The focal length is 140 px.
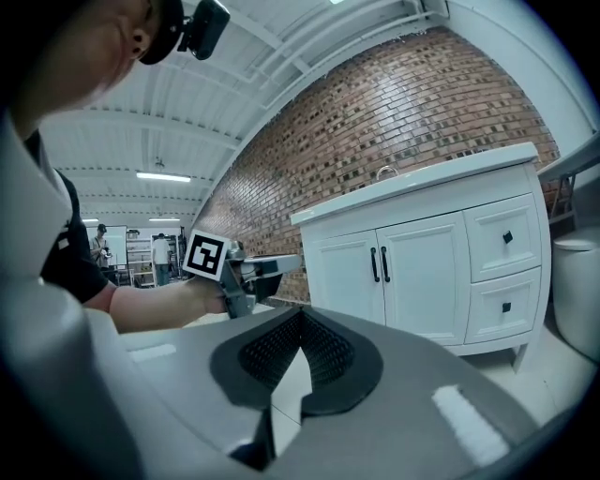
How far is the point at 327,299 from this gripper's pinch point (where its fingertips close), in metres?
0.558

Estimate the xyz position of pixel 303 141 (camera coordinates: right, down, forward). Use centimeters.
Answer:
(1.7, -94.9, 122.7)

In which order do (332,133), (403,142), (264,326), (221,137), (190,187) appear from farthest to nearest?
(190,187) > (221,137) > (332,133) > (403,142) > (264,326)

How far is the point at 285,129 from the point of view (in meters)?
1.383

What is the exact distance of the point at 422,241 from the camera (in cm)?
37.1

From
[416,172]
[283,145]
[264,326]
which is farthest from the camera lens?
[283,145]

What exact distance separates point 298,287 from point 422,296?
110.4 cm

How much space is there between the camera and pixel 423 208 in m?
0.366

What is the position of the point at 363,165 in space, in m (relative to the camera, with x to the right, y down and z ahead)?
(0.438, -0.517, 0.896)

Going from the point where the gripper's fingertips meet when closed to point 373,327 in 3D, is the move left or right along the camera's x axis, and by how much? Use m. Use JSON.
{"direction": "right", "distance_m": 0.051}

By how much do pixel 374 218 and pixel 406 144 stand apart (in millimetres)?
703

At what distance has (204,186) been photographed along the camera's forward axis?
299.1cm

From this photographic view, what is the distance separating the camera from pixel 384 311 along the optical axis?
1.445ft

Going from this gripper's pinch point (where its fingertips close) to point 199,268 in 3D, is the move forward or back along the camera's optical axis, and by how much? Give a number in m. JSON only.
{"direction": "forward", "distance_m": 0.070}

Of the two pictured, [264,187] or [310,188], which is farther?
[264,187]

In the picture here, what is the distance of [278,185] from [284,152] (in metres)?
0.369

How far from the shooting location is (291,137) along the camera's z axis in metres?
1.328

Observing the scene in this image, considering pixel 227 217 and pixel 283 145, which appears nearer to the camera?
pixel 283 145

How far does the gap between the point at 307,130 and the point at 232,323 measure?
156.3 centimetres

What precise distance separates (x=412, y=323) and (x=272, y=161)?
1823 millimetres

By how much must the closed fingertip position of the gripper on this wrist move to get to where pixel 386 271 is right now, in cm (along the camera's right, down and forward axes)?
(29.4, 5.9, 32.4)

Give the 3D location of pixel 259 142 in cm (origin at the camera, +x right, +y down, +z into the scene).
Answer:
(-59.0, -134.5, 171.8)

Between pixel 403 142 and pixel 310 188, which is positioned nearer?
pixel 403 142

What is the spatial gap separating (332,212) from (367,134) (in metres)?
0.805

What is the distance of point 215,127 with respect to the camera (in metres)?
1.765

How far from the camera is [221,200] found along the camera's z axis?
8.328 ft

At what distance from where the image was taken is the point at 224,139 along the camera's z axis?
1963 mm
